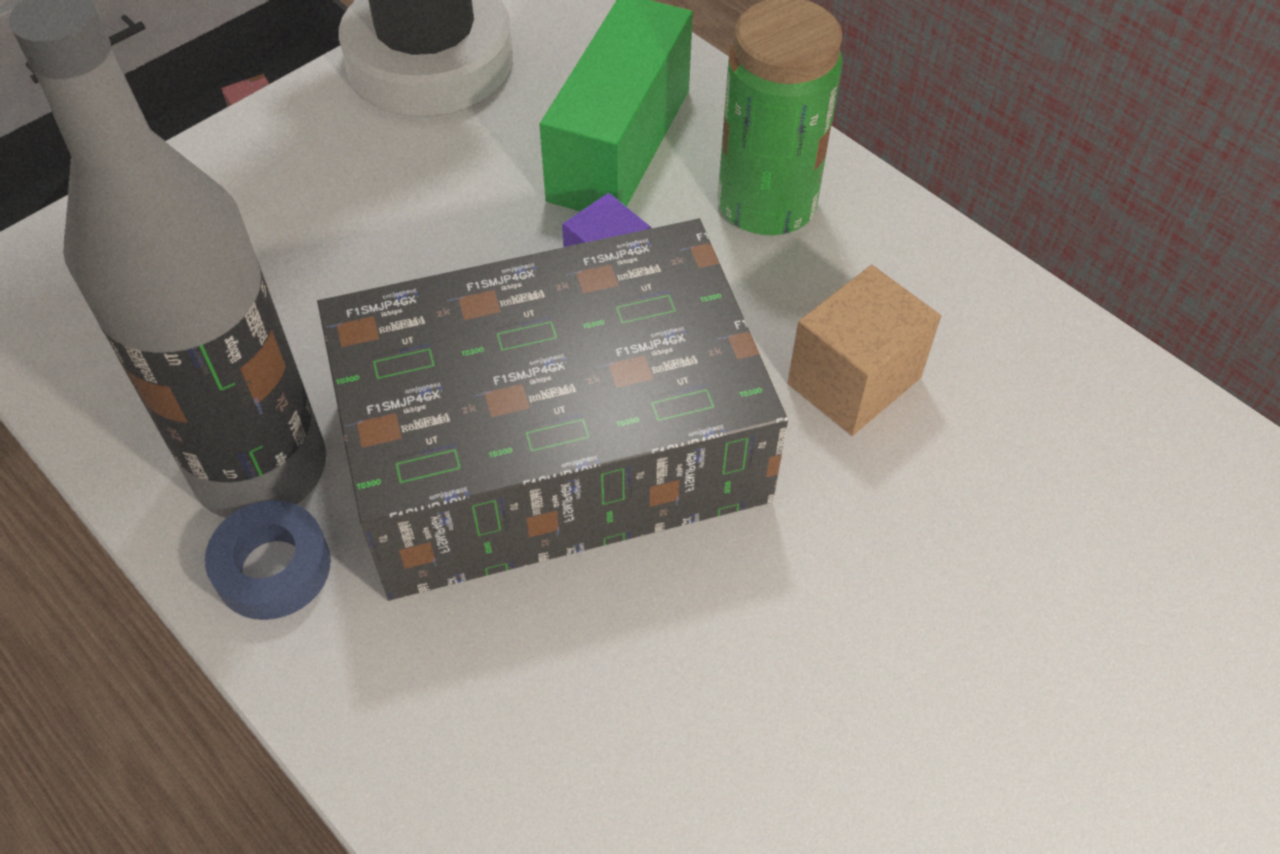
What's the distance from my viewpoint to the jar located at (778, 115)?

Approximately 0.710 m

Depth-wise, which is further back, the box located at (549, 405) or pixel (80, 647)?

Pixel (80, 647)

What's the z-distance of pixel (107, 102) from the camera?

Approximately 0.474 m

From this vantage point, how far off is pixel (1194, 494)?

Approximately 0.693 m

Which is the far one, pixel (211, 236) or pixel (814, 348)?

Pixel (814, 348)

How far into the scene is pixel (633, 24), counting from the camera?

Approximately 0.811 m

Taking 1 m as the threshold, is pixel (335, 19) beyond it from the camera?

Yes

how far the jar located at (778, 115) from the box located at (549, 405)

Approximately 0.224 m

